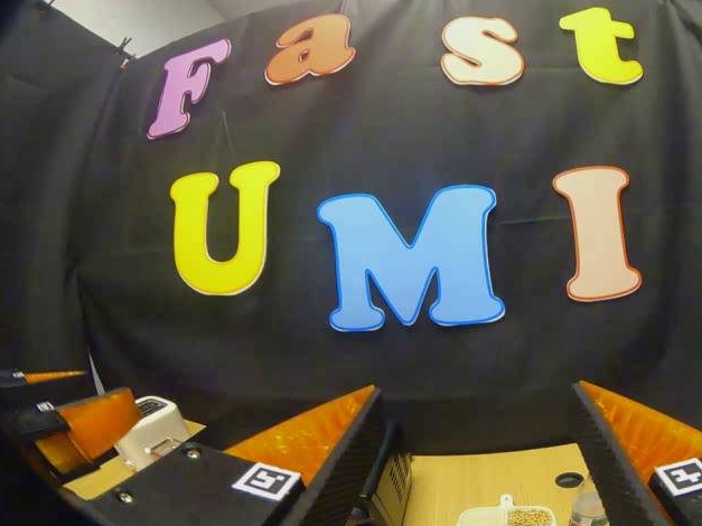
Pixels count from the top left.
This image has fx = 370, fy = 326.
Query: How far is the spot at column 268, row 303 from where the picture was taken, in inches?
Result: 29.0 in.
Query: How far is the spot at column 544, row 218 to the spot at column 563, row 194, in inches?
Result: 2.7 in.
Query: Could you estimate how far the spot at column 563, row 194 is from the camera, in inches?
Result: 22.6 in.
